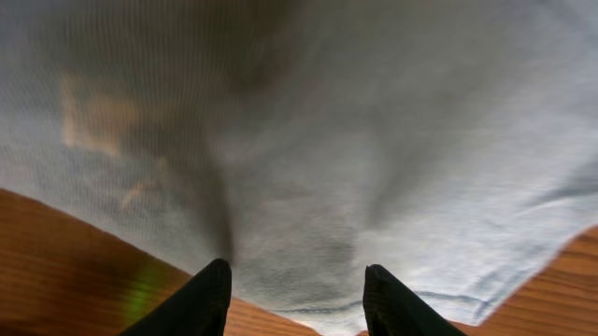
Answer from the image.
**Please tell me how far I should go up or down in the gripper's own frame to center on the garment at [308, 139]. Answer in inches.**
up 1.6in

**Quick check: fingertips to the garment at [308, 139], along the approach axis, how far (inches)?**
0.4in

